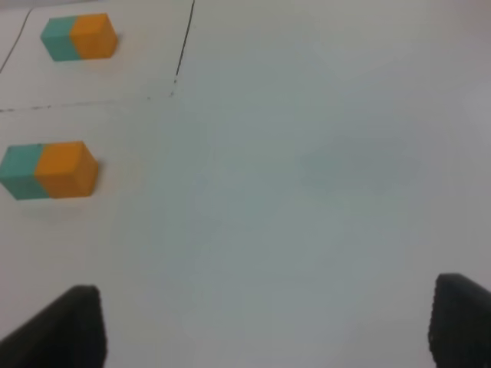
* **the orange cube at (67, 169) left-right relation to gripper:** left
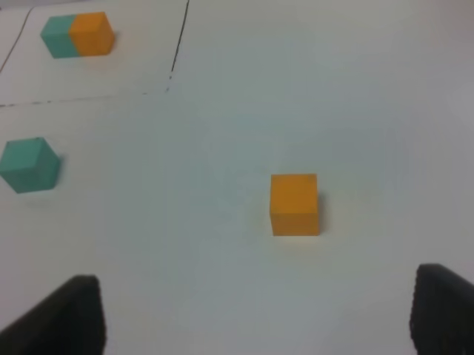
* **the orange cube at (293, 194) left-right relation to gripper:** right
